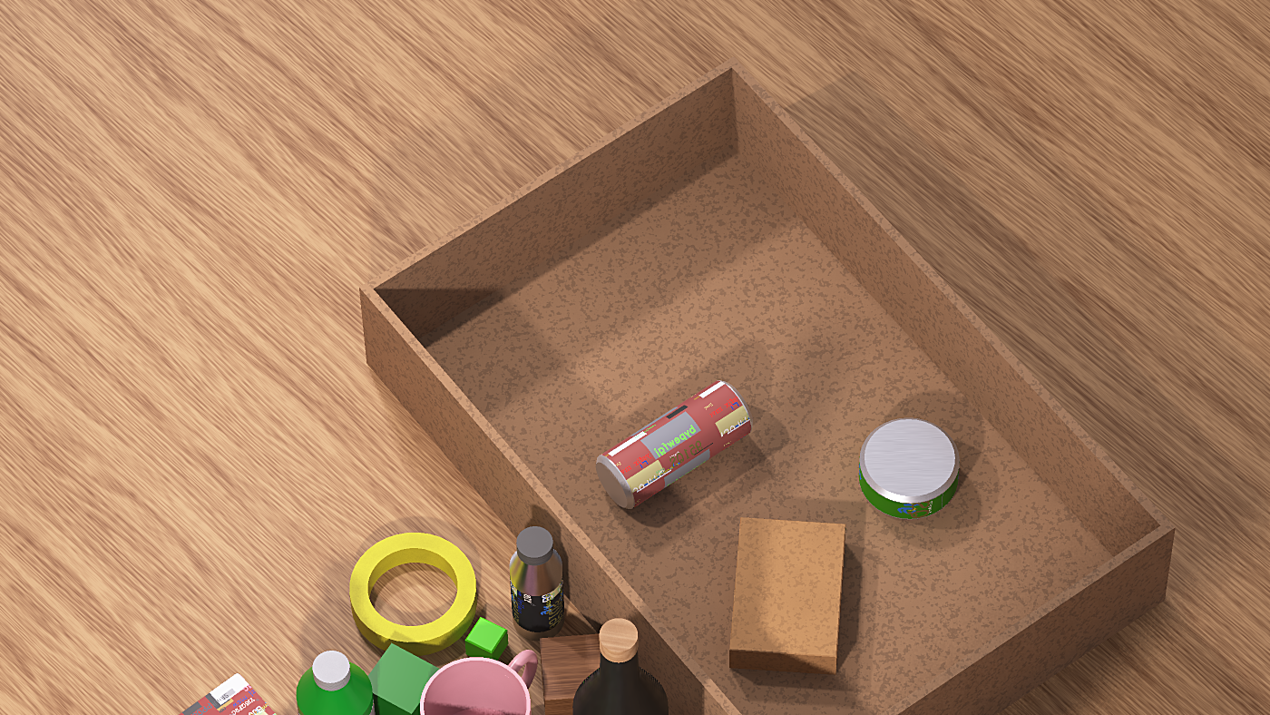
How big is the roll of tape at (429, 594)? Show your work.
Actual size ≈ 10.7 cm
Edges: (349, 594), (476, 594)
Size in the image = 476 - 349 = 127 px
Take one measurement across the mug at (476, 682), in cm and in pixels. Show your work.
Actual size ≈ 8.6 cm
Edges: (428, 682), (532, 682)
Size in the image = 532 - 428 = 104 px
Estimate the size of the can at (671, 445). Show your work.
Actual size ≈ 14.1 cm
Edges: (605, 488), (743, 399)
Size in the image = √((743 - 605)² + (488 - 399)²) = 164 px
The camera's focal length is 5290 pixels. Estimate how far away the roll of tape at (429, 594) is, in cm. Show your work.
Distance = focal length × actual size / size in the image = 5290 × 10.7 / 127 = 445.7 cm
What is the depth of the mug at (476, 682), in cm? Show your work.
Distance = focal length × actual size / size in the image = 5290 × 8.6 / 104 = 437.4 cm
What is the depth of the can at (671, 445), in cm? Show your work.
Distance = focal length × actual size / size in the image = 5290 × 14.1 / 164 = 454.8 cm
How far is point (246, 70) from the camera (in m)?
4.760
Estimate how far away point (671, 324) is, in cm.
460.5
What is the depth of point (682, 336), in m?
4.598
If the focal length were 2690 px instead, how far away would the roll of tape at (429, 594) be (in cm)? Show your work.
Distance = focal length × actual size / size in the image = 2690 × 10.7 / 127 = 226.6 cm
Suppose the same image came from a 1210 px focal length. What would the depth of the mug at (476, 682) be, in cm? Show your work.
Distance = focal length × actual size / size in the image = 1210 × 8.6 / 104 = 100.1 cm
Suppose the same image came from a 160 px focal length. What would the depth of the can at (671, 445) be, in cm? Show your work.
Distance = focal length × actual size / size in the image = 160 × 14.1 / 164 = 13.8 cm
